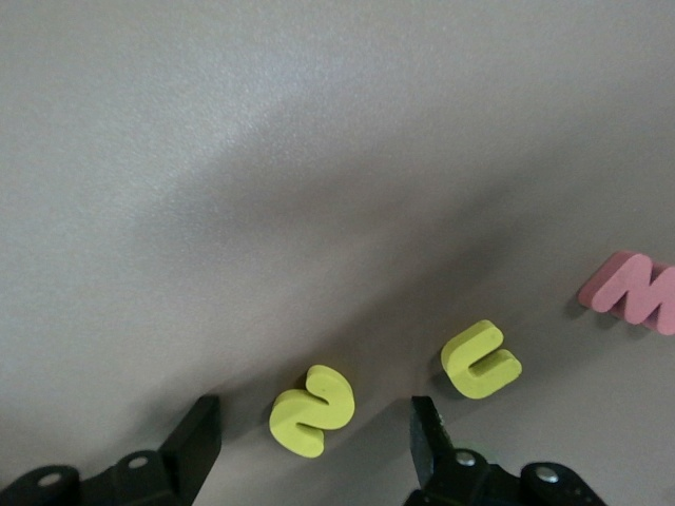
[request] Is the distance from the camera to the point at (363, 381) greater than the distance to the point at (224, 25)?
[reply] Yes
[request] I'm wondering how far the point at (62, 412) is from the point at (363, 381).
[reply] 0.109 m
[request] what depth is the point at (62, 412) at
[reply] 0.146 m
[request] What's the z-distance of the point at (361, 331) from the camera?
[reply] 0.146 m
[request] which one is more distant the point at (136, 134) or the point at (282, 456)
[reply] The point at (282, 456)
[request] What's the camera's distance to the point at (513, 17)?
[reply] 0.128 m
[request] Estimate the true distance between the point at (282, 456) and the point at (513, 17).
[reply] 0.172 m
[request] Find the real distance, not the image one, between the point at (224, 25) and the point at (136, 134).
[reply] 0.043 m
